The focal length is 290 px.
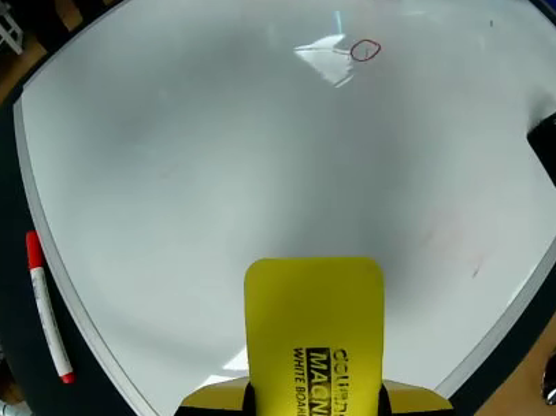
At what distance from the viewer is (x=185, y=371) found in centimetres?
17.4

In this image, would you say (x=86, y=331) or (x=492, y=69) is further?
(x=492, y=69)

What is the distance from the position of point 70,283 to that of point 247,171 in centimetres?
17.7

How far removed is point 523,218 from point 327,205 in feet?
0.614

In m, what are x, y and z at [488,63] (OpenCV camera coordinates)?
(0.232, -0.185, 0.242)

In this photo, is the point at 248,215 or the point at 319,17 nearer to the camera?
the point at 248,215

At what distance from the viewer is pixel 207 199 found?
20.5cm

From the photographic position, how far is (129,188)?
21.1 cm

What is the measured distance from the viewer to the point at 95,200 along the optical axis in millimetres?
211

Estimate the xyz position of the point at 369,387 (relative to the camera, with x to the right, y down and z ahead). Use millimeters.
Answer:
(29, 59, 78)

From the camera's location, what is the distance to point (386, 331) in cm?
17.6

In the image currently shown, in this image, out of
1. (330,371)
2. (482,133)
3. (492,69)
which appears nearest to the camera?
(330,371)

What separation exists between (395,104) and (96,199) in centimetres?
26.2

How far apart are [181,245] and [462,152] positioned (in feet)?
0.781

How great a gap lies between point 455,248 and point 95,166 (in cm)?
30.8

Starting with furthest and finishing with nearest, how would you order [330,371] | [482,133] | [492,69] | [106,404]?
[492,69] > [482,133] > [106,404] > [330,371]

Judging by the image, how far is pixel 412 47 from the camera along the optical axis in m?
0.243

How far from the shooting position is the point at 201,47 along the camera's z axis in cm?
24.8

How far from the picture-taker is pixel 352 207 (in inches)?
7.86

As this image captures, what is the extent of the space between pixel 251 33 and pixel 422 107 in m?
0.176

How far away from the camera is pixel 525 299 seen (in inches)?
6.89

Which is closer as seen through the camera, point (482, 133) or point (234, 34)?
point (482, 133)

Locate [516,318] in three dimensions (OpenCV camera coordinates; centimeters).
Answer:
(20.4, 8.7, 17.1)
